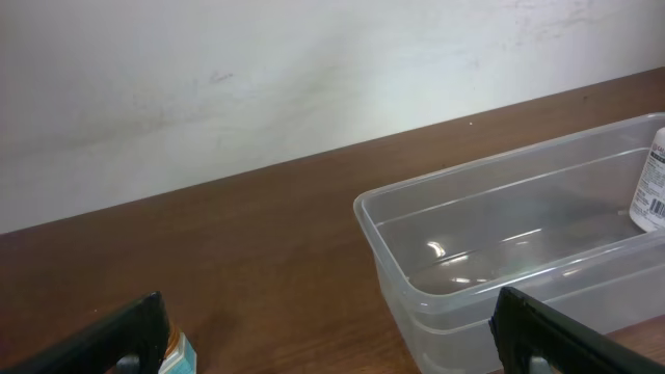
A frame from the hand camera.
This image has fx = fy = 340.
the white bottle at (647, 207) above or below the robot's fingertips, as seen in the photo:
above
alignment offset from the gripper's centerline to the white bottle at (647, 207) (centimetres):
right: 30, down: 9
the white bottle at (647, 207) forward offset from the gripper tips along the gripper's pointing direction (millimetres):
209
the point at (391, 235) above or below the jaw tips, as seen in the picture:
above
